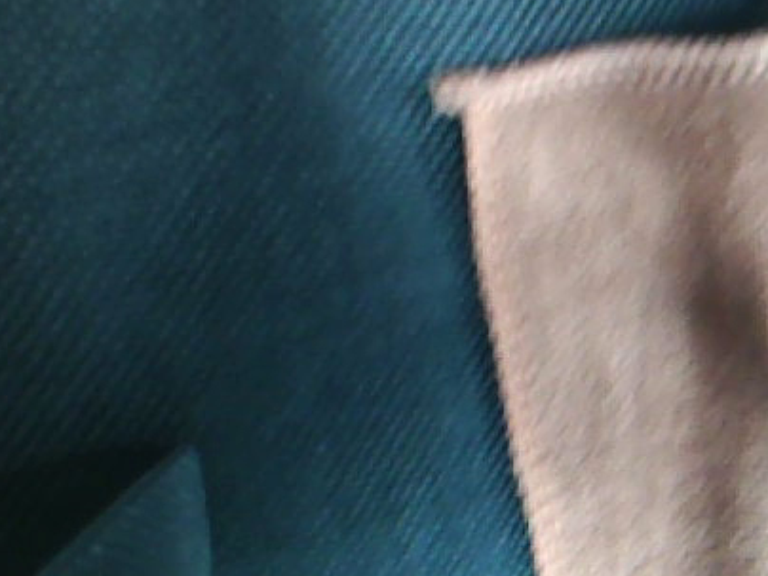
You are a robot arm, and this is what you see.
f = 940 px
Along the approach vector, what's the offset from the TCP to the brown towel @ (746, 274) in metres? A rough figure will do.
0.03 meters
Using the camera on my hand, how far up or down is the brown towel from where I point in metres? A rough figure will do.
up by 0.02 meters
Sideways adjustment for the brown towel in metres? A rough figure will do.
right by 0.04 meters
